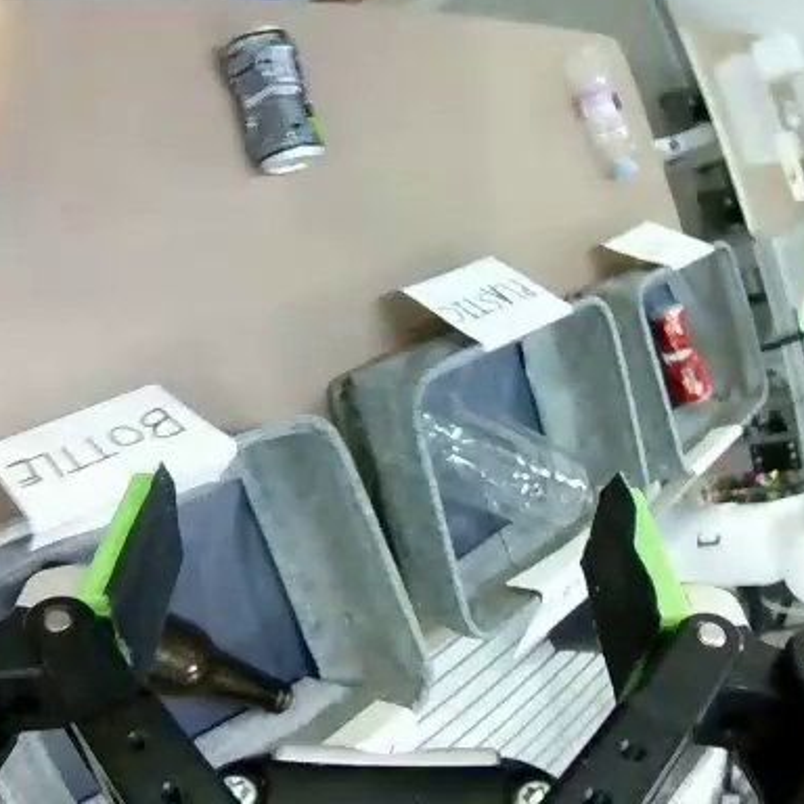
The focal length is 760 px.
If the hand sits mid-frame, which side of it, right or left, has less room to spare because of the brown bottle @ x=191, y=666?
left
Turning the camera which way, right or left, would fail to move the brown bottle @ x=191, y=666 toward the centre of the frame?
right
